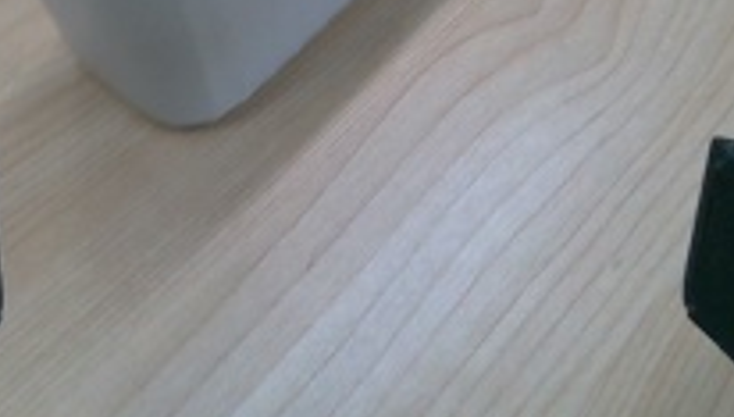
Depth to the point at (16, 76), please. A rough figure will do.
9 inches.
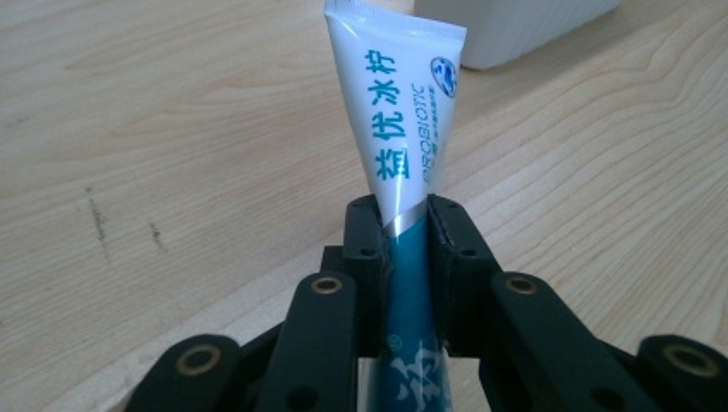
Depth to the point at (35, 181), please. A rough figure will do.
7 inches.
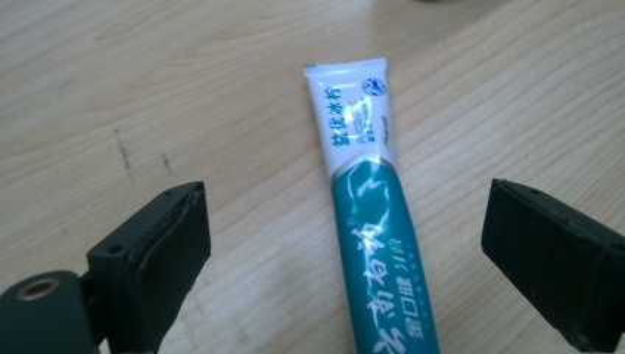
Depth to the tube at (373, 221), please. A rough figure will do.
5 inches.
